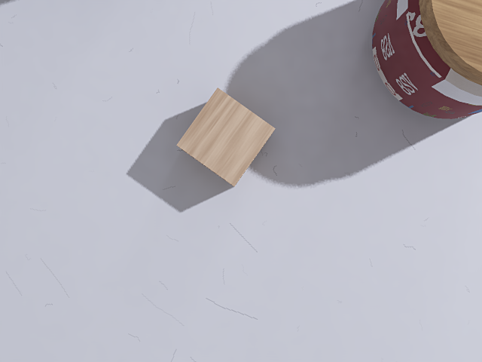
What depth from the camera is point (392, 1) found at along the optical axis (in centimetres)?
38.3

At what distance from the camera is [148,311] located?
0.43m

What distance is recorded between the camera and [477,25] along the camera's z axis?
12.65 inches

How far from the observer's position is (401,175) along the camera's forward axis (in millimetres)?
435

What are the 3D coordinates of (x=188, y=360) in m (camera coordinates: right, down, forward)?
(-0.031, 0.106, 0.431)

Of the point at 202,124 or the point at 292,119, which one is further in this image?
the point at 292,119

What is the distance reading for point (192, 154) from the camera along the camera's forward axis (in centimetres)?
39.5

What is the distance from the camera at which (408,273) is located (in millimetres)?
434

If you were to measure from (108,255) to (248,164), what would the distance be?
0.342 feet

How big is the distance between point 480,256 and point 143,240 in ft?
0.66

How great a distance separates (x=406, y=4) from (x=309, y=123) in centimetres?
10.9

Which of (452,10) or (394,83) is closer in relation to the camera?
(452,10)

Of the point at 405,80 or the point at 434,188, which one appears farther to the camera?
the point at 434,188

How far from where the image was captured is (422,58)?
0.34 meters

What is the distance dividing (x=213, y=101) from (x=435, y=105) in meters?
0.12

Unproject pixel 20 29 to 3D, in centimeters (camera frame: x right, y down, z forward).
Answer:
(-13.1, -9.0, 43.4)

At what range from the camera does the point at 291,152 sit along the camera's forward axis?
0.43 m
